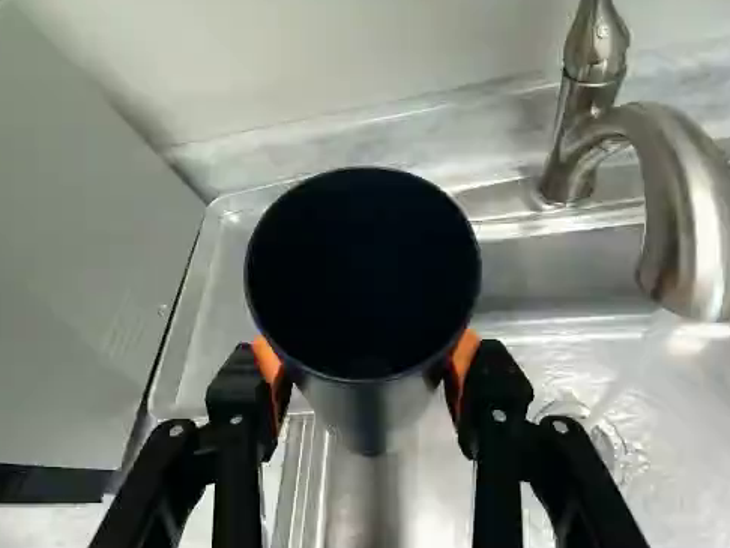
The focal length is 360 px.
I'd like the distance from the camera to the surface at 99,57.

Maybe 40.4cm.

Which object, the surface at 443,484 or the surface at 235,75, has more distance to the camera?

That's the surface at 443,484.

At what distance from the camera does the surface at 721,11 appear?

33.8cm, roughly.

